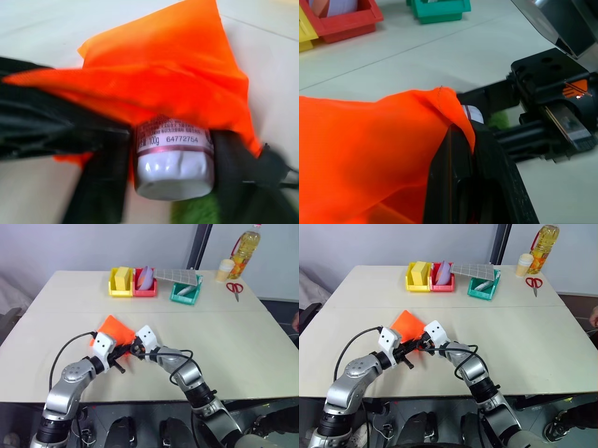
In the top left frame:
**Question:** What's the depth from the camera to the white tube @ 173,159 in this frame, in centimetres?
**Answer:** 6.5 cm

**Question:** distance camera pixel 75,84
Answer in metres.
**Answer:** 0.066 m

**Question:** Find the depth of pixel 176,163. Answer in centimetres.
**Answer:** 6.5 cm

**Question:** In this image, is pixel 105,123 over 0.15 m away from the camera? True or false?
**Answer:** false

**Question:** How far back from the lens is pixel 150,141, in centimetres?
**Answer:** 7.2 cm

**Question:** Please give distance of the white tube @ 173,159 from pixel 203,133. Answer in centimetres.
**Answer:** 1.6 cm

